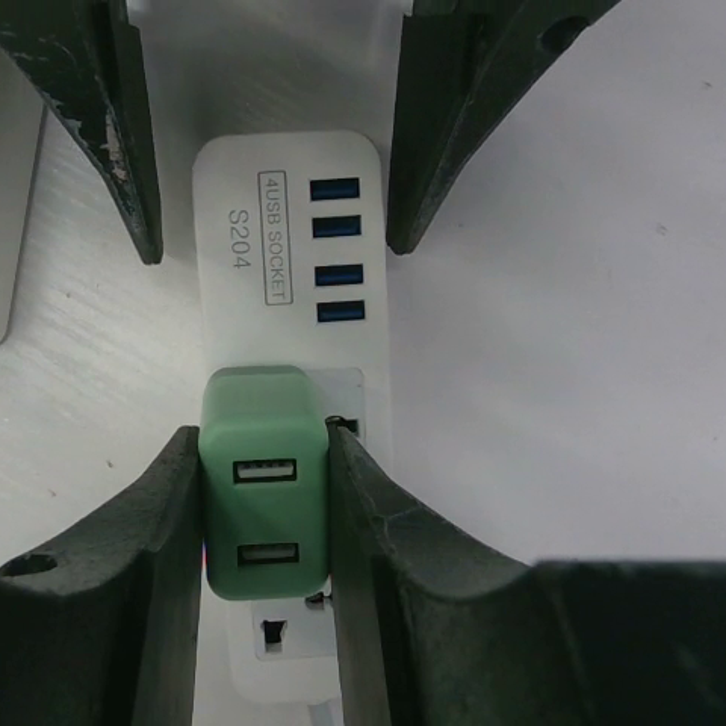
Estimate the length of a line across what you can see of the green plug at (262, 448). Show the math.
True span ≈ 5.2 cm
Endpoints: (259, 367), (270, 598)
Span in pixels = √((270 - 259)² + (598 - 367)²) = 231 px
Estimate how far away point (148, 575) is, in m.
0.072
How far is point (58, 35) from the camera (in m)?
0.108
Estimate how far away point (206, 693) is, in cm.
22.0
